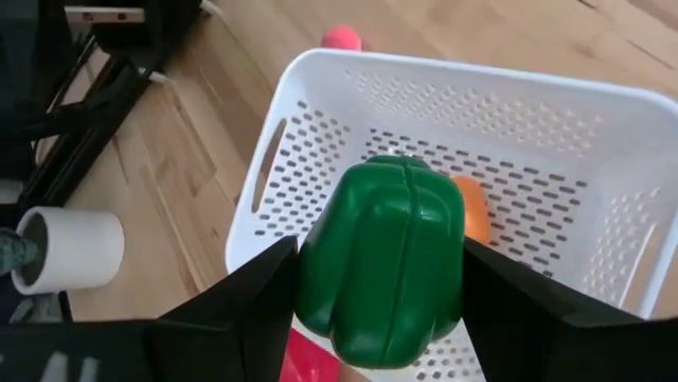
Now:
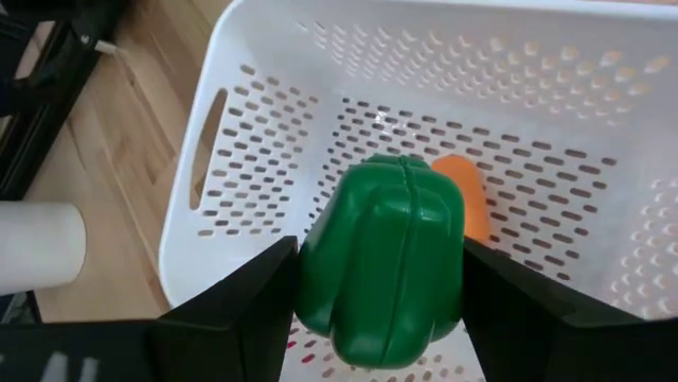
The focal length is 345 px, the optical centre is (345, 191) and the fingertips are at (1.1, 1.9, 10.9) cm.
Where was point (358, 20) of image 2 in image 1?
[394, 73]
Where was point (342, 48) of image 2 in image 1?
[377, 91]
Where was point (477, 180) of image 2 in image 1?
[480, 197]
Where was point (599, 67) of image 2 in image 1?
[566, 115]
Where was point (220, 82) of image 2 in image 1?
[283, 113]
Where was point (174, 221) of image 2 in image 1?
[239, 221]
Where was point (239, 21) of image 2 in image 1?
[303, 69]
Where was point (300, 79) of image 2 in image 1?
[339, 112]
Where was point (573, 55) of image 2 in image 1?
[548, 107]
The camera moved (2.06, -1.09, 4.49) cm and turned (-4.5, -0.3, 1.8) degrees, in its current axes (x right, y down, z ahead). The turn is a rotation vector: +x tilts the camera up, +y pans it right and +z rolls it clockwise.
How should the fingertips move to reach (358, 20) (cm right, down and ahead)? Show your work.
Match in image 1: (394, 73)
Lens distortion: small
With the camera's turn undone = (394, 73) rotated by (4.5, 0.3, -1.8) degrees = (393, 40)
Parallax in x = 393 - 358 = 35 px
Pixels from centre = 393 - 345 = 48 px
Depth = (focal length * move right - pixels from centre * move ahead) / parallax = (345 * 2.06 - 48 * 4.49) / 35 = (710.7 - 215.52) / 35 = 495.18 / 35 = 14.1 cm
Right of the camera = (x - centre x) * depth / focal length = (358 - 345) * 14.1 / 345 = 0.5 cm
Down from the camera = (y - centre y) * depth / focal length = (20 - 191) * 14.1 / 345 = -7.0 cm
From the fingertips = (right, down, depth) - fingertips = (0.5, -7.0, 14.1) - (1.1, 1.9, 10.9) = (-0.6, -8.9, 3.2) cm
Would the fingertips close on that exact spot? no
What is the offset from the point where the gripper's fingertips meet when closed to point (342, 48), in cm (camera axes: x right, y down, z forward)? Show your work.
Match in image 1: (377, 91)
Lens distortion: small
With the camera's turn undone = (377, 91) rotated by (4.5, 0.3, -1.8) degrees = (376, 60)
Parallax in x = 376 - 342 = 34 px
Pixels from centre = 376 - 345 = 31 px
Depth = (focal length * move right - pixels from centre * move ahead) / parallax = (345 * 2.06 - 31 * 4.49) / 34 = (710.7 - 139.19) / 34 = 571.51 / 34 = 16.8 cm
Right of the camera = (x - centre x) * depth / focal length = (342 - 345) * 16.8 / 345 = -0.1 cm
Down from the camera = (y - centre y) * depth / focal length = (48 - 191) * 16.8 / 345 = -7.0 cm
From the fingertips = (right, down, depth) - fingertips = (-0.1, -7.0, 16.8) - (1.1, 1.9, 10.9) = (-1.2, -8.9, 5.9) cm
Would the fingertips close on that exact spot? no
